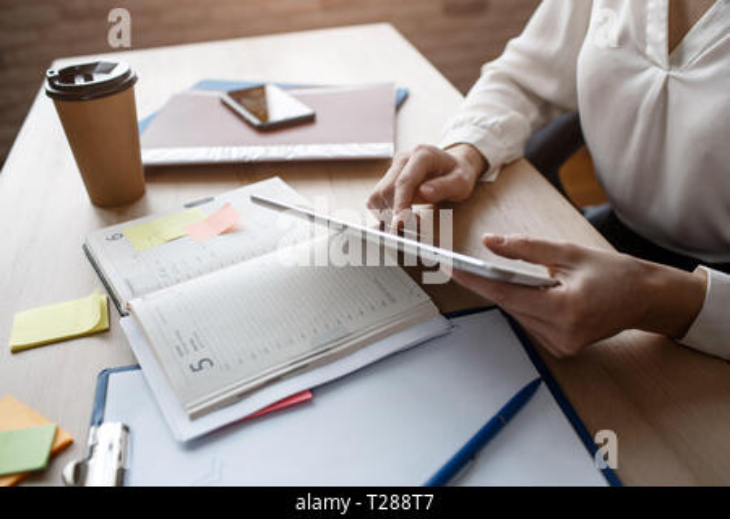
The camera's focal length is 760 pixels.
[INFO] the takeaway coffee cup at (101,127) depth from viewpoint: 67.5 centimetres
[INFO] bigger in real life the tablet or the takeaway coffee cup at (101,127): The tablet
[INFO] the clipboard len: 31.0 centimetres
